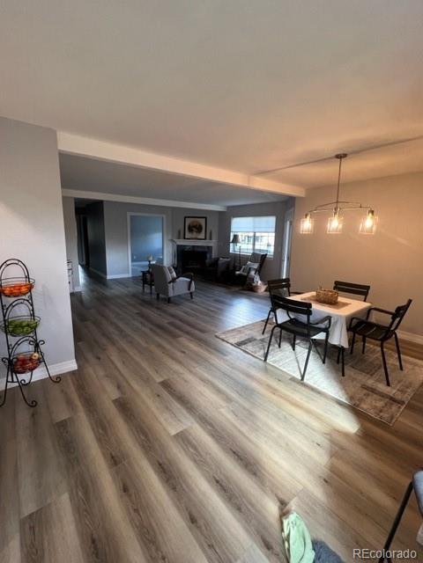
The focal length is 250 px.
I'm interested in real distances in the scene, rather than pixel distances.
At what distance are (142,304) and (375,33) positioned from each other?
4.86m

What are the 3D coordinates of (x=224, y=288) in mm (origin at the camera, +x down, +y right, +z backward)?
(209, 357, -6926)

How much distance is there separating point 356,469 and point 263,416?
69 centimetres

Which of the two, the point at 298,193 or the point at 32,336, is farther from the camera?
the point at 298,193

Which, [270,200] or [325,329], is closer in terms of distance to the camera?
[325,329]

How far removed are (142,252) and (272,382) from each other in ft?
31.1

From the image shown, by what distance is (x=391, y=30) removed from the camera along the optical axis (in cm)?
111

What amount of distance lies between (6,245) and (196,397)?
2.17 meters

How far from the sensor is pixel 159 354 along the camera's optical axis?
3.08 m

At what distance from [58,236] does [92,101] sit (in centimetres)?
122

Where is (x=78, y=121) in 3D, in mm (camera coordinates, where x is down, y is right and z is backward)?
(-1382, -1146, -2141)

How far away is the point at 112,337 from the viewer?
3561mm

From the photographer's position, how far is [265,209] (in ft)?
24.6

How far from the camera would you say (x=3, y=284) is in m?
2.21

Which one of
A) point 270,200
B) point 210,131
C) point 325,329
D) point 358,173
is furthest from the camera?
point 270,200

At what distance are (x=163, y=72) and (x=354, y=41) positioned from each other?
101 centimetres

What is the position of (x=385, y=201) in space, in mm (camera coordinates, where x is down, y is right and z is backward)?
(-1240, 2707, -3852)

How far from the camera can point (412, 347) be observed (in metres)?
3.51

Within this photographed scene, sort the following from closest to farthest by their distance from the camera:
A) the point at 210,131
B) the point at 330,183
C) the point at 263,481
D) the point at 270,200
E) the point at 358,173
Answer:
the point at 263,481
the point at 210,131
the point at 358,173
the point at 330,183
the point at 270,200

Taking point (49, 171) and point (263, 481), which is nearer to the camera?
point (263, 481)

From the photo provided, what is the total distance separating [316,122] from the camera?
203 centimetres

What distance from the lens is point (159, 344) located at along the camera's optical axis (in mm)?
3373

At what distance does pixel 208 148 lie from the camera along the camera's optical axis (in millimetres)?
2705
